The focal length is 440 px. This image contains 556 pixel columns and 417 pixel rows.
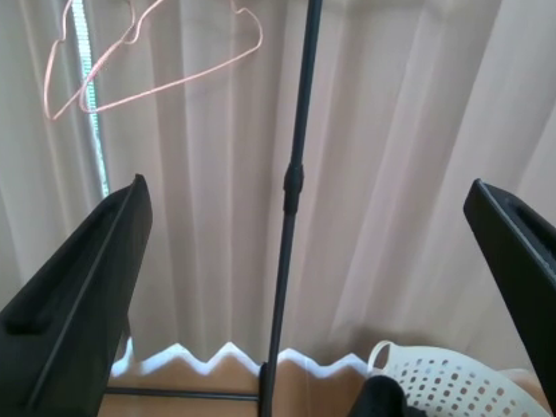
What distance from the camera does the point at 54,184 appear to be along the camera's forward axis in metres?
1.067

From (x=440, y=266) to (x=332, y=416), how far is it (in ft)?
1.826

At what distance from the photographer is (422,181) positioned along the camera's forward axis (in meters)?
1.037

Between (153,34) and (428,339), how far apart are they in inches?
46.56

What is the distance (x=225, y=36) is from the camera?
2.768 feet

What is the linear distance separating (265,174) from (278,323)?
1.115 ft

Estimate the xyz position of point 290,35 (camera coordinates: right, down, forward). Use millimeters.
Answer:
(24, -324, 822)

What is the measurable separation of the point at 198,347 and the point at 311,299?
15.18 inches

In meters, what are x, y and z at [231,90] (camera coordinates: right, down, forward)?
(-0.097, -0.247, 0.921)

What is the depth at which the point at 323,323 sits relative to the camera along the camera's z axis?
1325 millimetres

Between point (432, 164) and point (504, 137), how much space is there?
0.525 ft

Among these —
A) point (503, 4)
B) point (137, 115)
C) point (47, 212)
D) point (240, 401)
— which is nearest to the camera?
point (503, 4)

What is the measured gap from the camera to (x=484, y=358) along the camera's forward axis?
56.96 inches

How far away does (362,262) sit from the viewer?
3.860 ft

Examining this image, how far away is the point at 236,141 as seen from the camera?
999 mm

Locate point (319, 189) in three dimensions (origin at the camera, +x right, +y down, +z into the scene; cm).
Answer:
(10.6, -4.7, 110.4)

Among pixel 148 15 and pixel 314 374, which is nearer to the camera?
pixel 148 15

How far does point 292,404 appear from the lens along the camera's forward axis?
4.328ft

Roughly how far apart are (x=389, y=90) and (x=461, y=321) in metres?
0.816

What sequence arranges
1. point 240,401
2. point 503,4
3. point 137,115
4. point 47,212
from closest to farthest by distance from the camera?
point 503,4 → point 137,115 → point 47,212 → point 240,401

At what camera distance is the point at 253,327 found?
133.5cm

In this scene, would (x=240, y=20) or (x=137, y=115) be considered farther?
(x=137, y=115)

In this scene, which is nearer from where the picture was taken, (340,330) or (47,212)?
(47,212)
